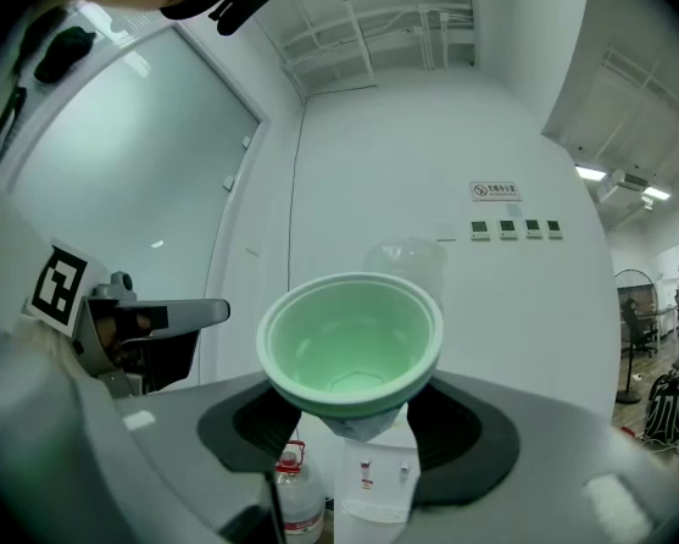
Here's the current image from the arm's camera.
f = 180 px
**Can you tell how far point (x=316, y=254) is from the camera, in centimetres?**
93.7 cm.

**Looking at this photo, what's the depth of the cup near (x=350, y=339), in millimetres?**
103 mm.

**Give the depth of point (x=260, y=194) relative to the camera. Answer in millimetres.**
1080 mm.

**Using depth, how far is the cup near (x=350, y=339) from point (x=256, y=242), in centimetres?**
110.4 cm.

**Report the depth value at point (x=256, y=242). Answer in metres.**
1.059 m.

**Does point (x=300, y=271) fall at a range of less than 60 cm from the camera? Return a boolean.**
False

